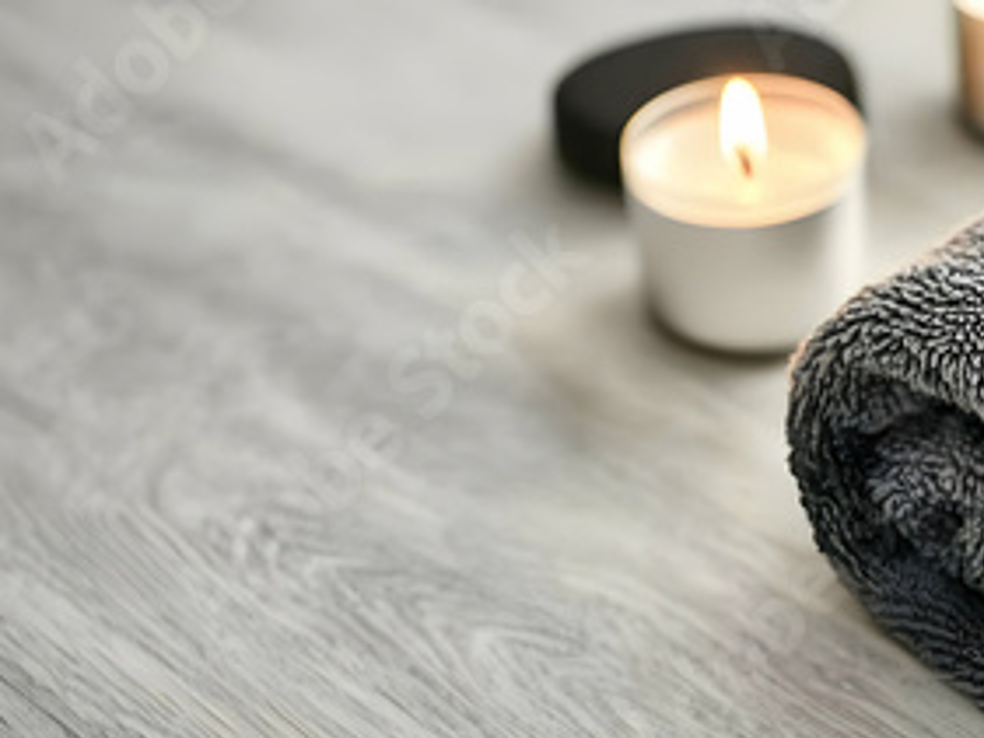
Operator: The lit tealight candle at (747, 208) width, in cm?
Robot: 3.8
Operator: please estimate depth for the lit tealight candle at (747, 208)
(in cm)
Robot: 49.9
